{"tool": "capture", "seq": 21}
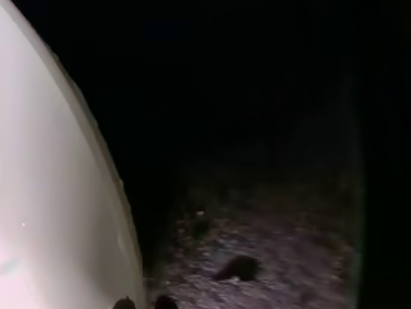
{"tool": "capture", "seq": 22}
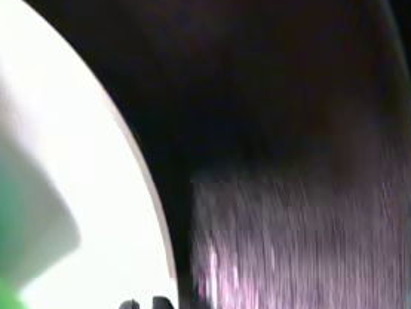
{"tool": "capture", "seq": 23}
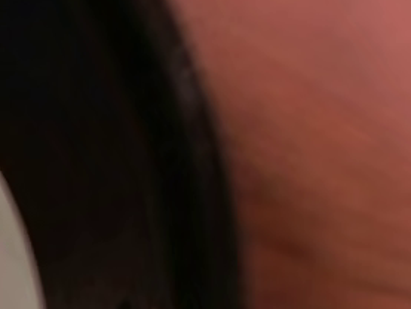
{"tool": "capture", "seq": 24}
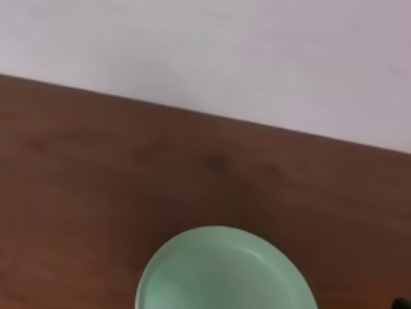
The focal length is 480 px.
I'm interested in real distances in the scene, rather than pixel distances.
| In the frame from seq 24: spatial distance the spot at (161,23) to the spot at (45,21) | 138 mm |
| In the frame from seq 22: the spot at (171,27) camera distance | 122 mm |
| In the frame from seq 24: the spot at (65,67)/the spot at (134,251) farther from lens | the spot at (65,67) |
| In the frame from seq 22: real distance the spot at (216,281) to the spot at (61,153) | 54 mm |
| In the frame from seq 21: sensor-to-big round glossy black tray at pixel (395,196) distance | 138 mm |
